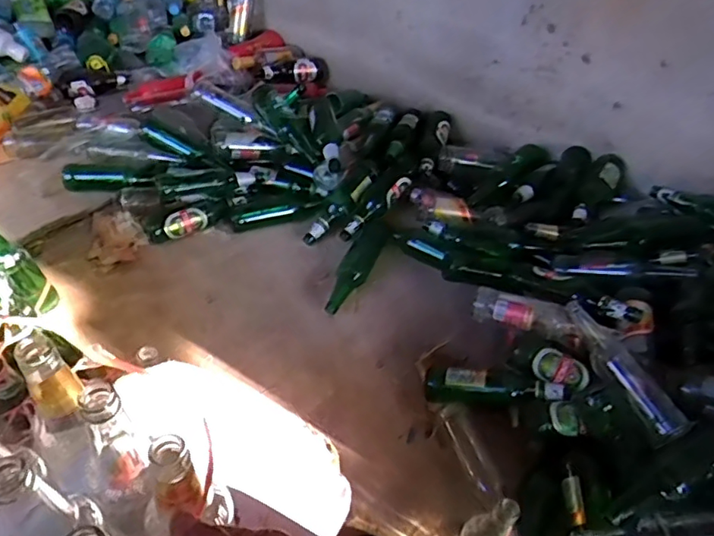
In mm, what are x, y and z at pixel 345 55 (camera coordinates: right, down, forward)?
(-31, -583, 1471)

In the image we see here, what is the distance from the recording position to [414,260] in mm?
1149

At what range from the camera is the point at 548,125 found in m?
1.228

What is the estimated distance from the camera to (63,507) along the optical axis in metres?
0.389

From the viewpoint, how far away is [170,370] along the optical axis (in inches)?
26.52

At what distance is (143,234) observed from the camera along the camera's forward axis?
1.159 metres

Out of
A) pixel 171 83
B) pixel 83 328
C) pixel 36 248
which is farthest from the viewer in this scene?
pixel 171 83

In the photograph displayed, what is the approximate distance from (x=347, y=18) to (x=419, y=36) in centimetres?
23.5

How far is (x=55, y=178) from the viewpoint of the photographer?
120.8cm

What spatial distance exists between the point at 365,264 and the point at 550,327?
39.9cm

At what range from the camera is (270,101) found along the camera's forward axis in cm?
123.6

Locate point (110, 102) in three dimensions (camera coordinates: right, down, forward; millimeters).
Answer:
(-661, -445, 1439)

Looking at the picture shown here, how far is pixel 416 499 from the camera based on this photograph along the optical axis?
33.93 inches

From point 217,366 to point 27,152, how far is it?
0.761 m

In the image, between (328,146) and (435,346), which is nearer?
(435,346)

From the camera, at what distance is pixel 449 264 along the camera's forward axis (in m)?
1.117

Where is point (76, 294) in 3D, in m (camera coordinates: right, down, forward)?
(-0.554, 0.052, 1.059)

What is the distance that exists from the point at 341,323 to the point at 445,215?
32.7 centimetres

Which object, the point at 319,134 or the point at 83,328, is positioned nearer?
the point at 83,328

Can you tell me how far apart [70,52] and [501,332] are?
1329mm

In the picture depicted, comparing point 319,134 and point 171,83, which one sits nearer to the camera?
point 319,134

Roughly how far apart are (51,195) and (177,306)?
0.412 meters

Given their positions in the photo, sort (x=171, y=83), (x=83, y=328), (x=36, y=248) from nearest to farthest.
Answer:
(x=83, y=328)
(x=36, y=248)
(x=171, y=83)
